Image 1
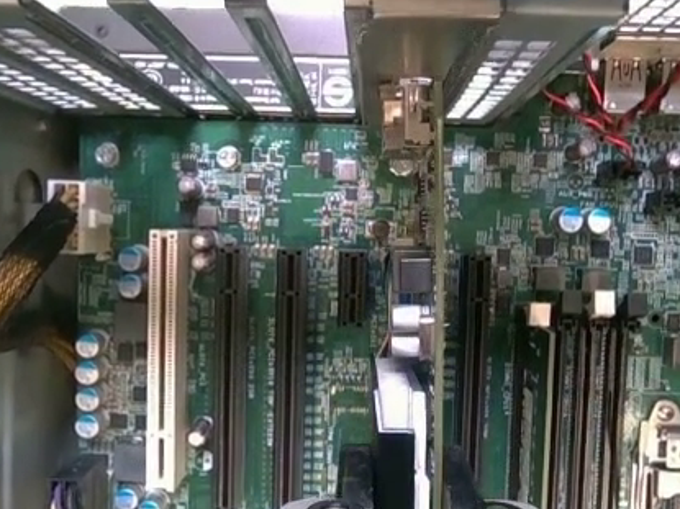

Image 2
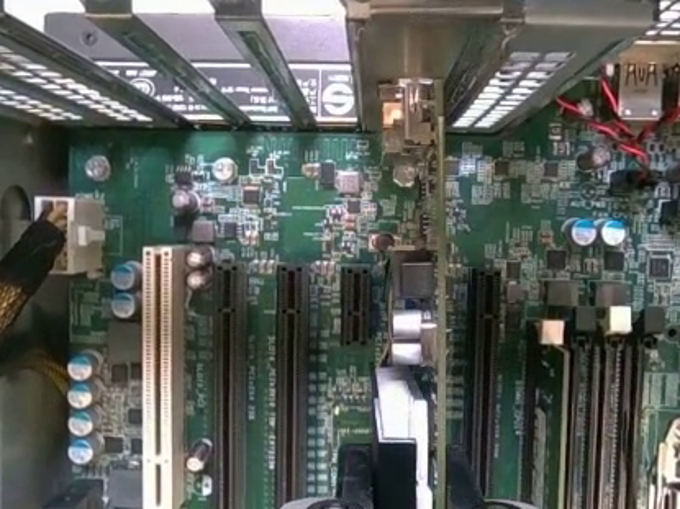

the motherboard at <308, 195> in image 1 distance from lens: 0.218 meters
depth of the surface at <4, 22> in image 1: 0.122 meters
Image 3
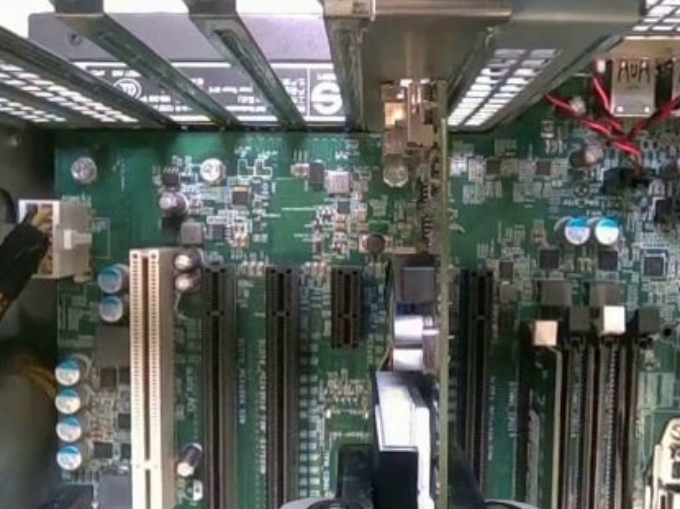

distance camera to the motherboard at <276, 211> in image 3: 0.206 meters
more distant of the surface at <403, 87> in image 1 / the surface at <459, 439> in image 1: the surface at <459, 439> in image 1
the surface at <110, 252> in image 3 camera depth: 0.208 meters
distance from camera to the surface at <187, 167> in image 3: 0.207 meters
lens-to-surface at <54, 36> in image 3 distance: 0.113 meters
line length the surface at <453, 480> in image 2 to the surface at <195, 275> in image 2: 0.105 meters
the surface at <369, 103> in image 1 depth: 0.180 meters
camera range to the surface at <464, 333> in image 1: 0.213 meters
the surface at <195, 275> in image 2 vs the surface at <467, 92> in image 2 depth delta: 0.057 meters
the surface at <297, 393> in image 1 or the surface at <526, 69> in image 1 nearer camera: the surface at <526, 69> in image 1
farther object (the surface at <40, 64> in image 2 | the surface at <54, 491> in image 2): the surface at <54, 491> in image 2
